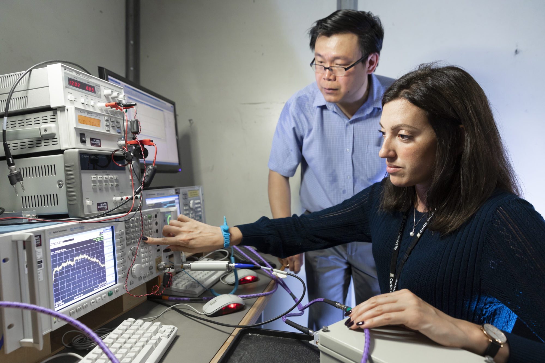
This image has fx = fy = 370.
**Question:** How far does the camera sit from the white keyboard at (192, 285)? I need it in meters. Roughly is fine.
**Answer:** 0.93 m

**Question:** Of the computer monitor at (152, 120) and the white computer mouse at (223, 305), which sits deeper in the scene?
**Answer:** the computer monitor

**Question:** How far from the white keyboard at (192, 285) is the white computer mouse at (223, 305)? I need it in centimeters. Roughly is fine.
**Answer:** 16 cm

